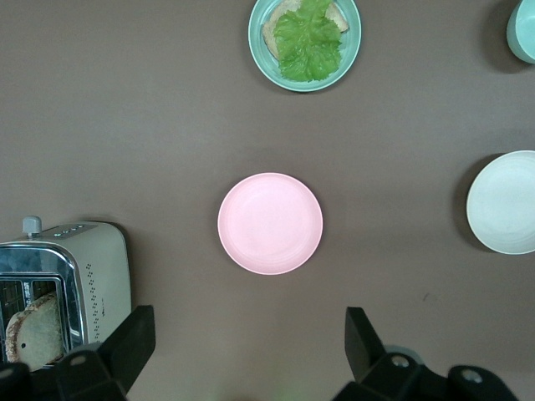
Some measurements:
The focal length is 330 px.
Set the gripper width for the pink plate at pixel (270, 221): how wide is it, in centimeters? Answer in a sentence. The pink plate at pixel (270, 221) is roughly 19.9 centimetres across.
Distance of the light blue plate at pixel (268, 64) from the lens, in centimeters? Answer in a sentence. The depth of the light blue plate at pixel (268, 64) is 58.4 centimetres.
